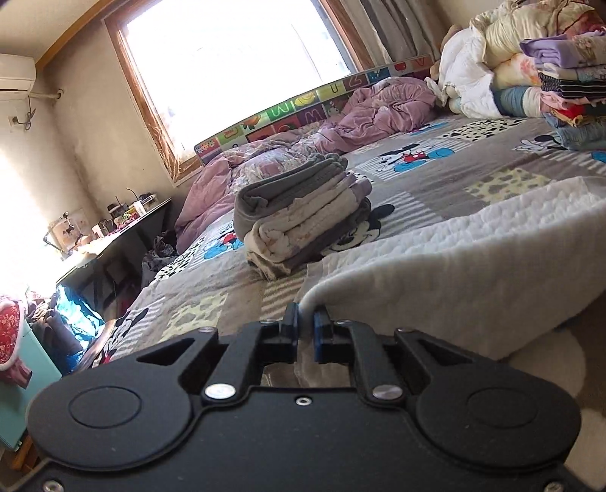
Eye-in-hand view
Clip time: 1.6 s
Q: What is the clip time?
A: 1.6 s
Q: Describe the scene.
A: A black gripper holds the edge of a white quilted cloth over a bed with a patterned grey cover. Stacks of folded fabric and a rumpled pinkish-purple blanket lie on the bed. Behind it are a bright window, a cluttered dark desk and part of a white wall unit.
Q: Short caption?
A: Folding laundry on a bed
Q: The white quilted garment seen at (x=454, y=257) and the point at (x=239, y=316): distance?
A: ~12.3 inches
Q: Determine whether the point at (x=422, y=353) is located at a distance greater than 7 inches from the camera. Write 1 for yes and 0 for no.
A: 0
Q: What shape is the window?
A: Rectangular
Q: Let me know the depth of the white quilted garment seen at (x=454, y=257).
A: ~6.2 inches
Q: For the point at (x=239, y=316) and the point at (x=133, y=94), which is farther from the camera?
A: the point at (x=133, y=94)
